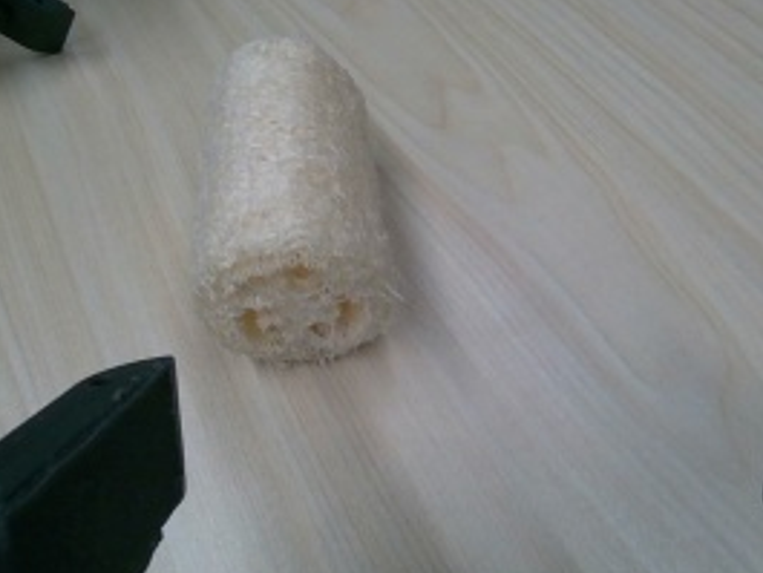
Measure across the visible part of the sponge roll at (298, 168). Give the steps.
Actual size ≈ 8.8 cm
Endpoints: (298, 41), (298, 361)
Size in the image = 361 - 41 = 320 px
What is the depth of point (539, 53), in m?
0.238
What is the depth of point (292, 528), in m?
0.149
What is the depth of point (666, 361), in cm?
16.8
